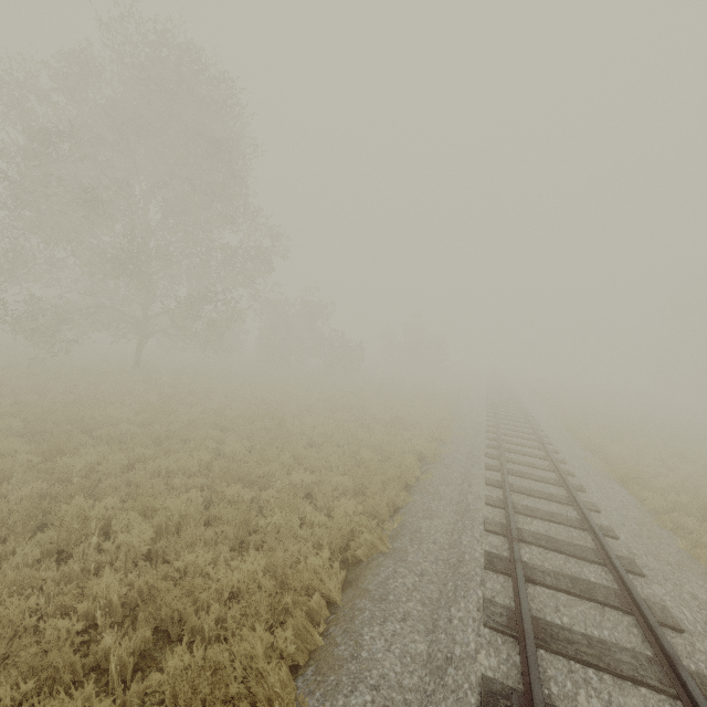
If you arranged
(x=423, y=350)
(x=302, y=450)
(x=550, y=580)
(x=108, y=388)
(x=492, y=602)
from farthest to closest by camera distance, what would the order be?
(x=423, y=350)
(x=108, y=388)
(x=302, y=450)
(x=550, y=580)
(x=492, y=602)

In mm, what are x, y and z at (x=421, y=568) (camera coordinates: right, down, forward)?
(1075, 3400, 5594)

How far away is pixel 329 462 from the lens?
35.3 feet

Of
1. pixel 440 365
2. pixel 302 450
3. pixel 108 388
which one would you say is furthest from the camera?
pixel 440 365

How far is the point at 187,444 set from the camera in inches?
404

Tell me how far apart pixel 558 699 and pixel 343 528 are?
3.58 metres

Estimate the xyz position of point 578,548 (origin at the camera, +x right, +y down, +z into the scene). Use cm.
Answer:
(405, 351, 636)

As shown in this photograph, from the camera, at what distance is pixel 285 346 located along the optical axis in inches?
1187

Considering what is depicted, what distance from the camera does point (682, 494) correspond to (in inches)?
432

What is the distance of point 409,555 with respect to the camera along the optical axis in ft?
19.4

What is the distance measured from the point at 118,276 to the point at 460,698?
1800cm

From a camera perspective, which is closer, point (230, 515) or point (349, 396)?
point (230, 515)

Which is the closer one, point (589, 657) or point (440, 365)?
point (589, 657)

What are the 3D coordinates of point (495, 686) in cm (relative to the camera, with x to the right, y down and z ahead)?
(143, 335, 356)

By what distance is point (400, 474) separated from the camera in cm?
1017

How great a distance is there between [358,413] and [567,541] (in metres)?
10.8

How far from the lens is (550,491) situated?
909 centimetres

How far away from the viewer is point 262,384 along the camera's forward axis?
19859 millimetres

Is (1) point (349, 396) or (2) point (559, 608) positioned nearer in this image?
(2) point (559, 608)

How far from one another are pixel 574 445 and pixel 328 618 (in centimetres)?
1394

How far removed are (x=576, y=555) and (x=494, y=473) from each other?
3.77m

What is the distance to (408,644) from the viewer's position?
164 inches
